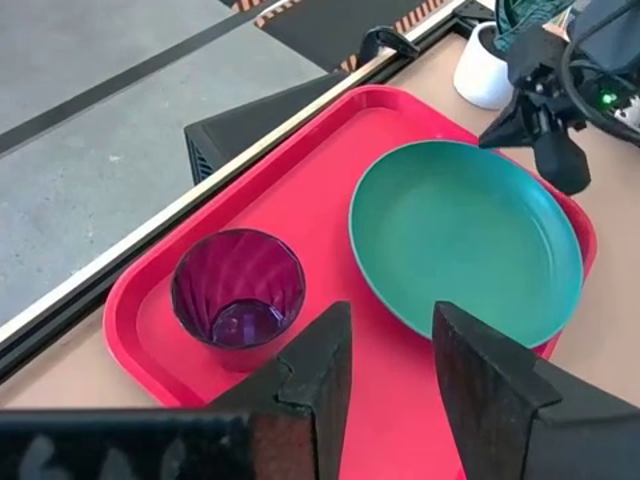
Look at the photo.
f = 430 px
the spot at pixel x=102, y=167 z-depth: 159.7cm
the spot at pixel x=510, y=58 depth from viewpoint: 38.2cm
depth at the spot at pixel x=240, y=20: 213.3cm
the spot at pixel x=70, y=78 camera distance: 182.8cm
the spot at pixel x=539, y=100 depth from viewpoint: 39.3cm
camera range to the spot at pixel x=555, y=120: 39.0cm
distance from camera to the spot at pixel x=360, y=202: 45.0cm
